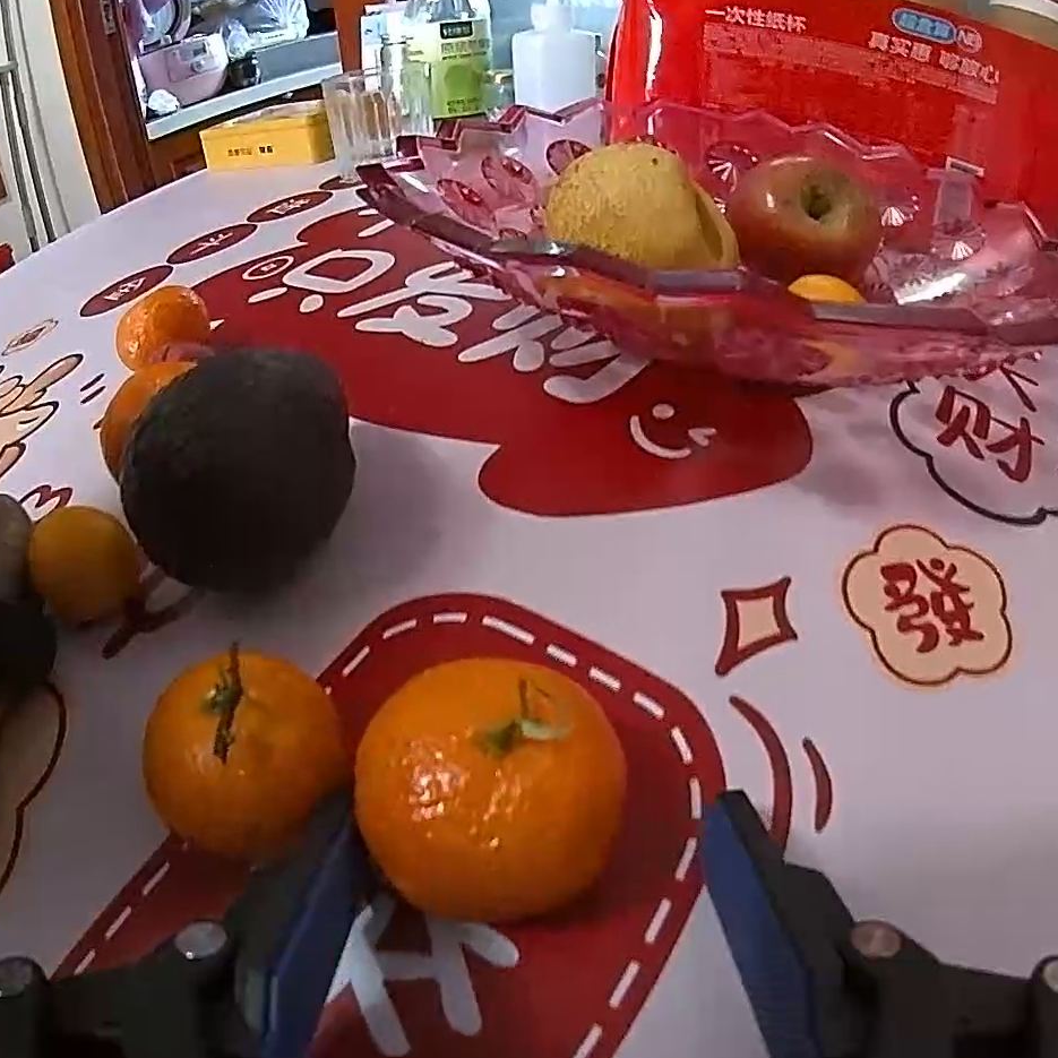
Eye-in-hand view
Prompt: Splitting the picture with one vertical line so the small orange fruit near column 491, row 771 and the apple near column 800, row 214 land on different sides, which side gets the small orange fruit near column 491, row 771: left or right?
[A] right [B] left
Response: B

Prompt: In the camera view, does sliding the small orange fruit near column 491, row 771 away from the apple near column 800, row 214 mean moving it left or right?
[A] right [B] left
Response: B

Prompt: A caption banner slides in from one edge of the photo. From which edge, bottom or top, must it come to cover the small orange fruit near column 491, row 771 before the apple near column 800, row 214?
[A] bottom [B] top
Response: A

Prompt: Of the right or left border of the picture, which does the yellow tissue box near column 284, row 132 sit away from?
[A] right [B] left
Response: A

